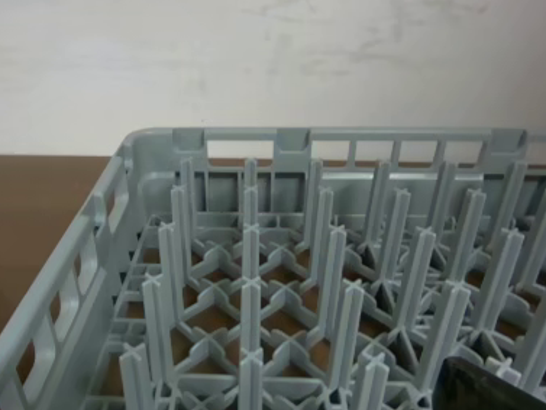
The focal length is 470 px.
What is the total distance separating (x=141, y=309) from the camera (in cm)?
35.3

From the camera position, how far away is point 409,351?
317 mm

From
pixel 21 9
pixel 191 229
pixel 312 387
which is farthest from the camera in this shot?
pixel 21 9

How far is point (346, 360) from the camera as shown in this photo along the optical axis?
27.8cm

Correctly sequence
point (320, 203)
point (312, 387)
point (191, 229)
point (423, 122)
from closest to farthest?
point (312, 387) → point (320, 203) → point (191, 229) → point (423, 122)

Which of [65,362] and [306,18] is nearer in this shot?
[65,362]

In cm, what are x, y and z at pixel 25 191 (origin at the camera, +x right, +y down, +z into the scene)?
(-29.5, -1.6, 52.4)

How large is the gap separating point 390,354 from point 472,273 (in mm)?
139

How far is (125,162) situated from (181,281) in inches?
4.73

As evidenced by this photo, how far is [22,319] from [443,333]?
225mm

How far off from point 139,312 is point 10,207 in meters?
0.251

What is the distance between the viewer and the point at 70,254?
0.834 ft

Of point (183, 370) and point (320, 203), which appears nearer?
point (183, 370)

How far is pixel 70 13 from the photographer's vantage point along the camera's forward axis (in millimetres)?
539

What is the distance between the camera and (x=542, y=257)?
0.397m

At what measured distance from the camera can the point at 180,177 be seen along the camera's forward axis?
1.435 feet

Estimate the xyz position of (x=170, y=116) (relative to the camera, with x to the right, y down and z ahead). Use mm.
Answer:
(-136, -116, 604)

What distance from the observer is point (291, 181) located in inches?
17.74

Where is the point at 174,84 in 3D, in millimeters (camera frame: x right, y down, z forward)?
(-126, -152, 585)

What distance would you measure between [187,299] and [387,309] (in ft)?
0.493

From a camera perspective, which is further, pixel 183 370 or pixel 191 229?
pixel 191 229

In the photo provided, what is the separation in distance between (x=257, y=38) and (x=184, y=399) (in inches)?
17.00

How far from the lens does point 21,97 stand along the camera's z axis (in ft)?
1.913
